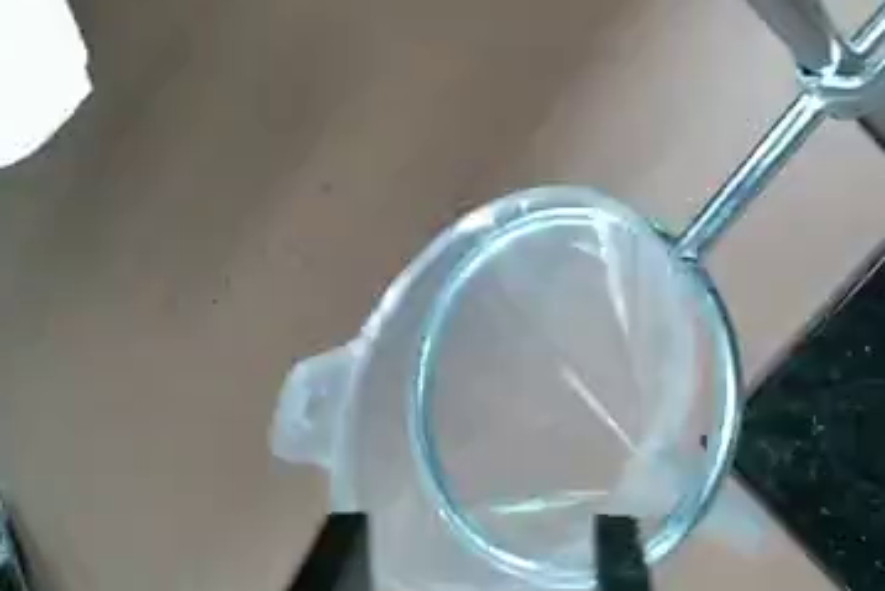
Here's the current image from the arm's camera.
Prompt: What distance is the funnel @ x=389, y=399 from the robot's fingertips? No need to be exact.
Response: The straight-line distance between the gripper tips and the funnel @ x=389, y=399 is 7 cm.

